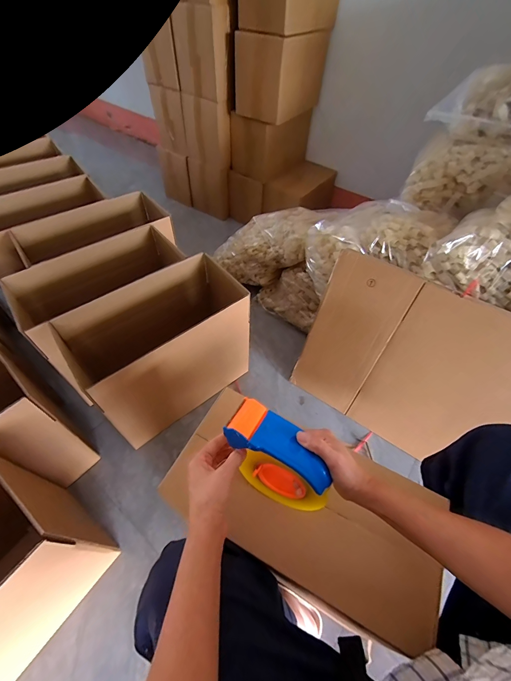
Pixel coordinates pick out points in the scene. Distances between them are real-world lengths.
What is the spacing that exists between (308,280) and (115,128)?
2.073 m

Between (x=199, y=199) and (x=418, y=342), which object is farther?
(x=199, y=199)

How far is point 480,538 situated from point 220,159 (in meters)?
1.526

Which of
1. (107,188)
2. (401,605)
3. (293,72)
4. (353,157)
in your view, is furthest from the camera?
(107,188)

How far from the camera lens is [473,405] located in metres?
0.752

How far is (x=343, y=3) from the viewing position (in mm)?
1296

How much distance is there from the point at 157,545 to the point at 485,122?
4.340 ft

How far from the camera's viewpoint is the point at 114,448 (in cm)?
85.4

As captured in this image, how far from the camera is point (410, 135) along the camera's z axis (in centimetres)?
142.7

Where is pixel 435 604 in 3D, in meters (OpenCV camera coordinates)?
(0.235, 0.346, 0.395)

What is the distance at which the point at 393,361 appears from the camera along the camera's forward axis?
0.807m

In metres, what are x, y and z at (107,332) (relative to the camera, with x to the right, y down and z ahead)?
(-0.397, -0.022, 0.810)

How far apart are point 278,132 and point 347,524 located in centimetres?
135.5

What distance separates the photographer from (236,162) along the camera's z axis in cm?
135.8

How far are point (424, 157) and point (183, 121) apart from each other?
1.020m

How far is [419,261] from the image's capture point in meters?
0.728

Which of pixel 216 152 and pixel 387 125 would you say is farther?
pixel 387 125

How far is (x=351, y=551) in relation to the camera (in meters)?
0.439

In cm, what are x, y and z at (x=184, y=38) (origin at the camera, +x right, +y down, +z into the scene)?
(-26.0, -110.1, 109.7)

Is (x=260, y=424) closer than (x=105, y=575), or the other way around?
(x=260, y=424)

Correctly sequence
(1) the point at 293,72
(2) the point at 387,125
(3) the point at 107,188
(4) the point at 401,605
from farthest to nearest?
1. (3) the point at 107,188
2. (2) the point at 387,125
3. (1) the point at 293,72
4. (4) the point at 401,605

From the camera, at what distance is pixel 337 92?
5.247 feet

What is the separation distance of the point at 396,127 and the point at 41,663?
219.0 cm
